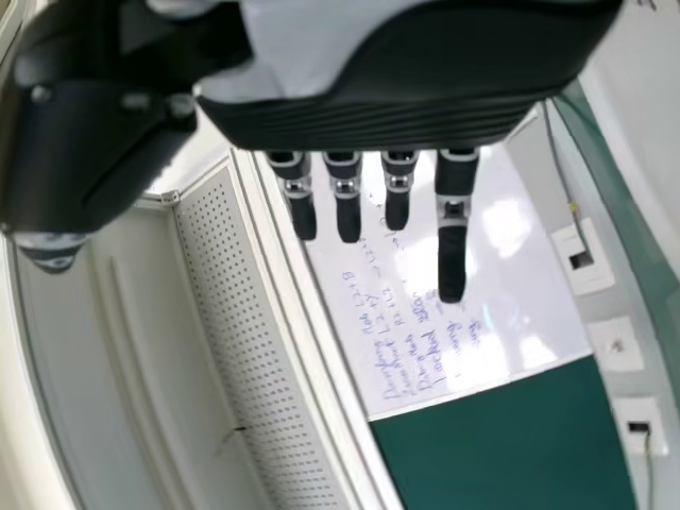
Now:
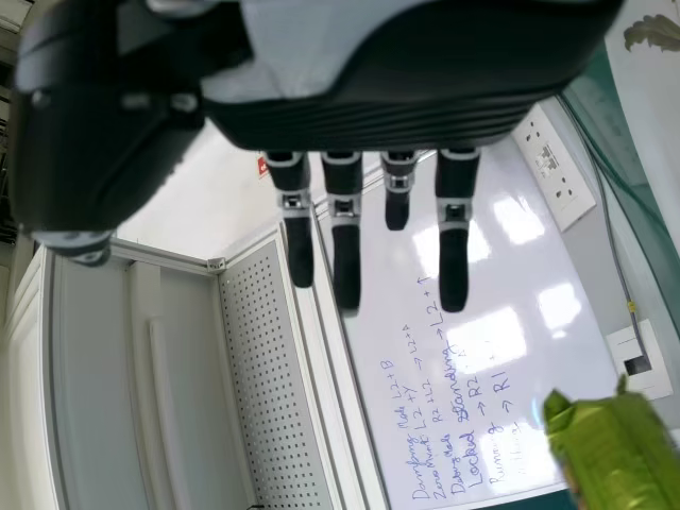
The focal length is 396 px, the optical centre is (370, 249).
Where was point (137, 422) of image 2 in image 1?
[114, 361]
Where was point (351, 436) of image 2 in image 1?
[320, 346]
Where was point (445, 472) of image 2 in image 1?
[412, 370]
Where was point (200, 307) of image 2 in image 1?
[158, 241]
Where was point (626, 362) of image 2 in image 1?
[571, 258]
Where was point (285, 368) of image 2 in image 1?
[249, 290]
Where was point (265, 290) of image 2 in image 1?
[221, 217]
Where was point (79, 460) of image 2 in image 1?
[65, 408]
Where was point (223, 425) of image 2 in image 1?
[196, 354]
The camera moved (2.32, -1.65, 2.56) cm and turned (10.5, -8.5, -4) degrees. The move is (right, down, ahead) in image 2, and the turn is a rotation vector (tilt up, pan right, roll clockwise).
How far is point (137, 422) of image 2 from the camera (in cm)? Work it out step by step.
Same point in image 1: (114, 361)
Lens distortion: too large to triangulate
Depth by eye ≈ 45.9 cm
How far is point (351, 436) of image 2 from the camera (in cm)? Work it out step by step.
Same point in image 1: (320, 346)
Lens distortion: too large to triangulate
Depth by eye ≈ 53.0 cm
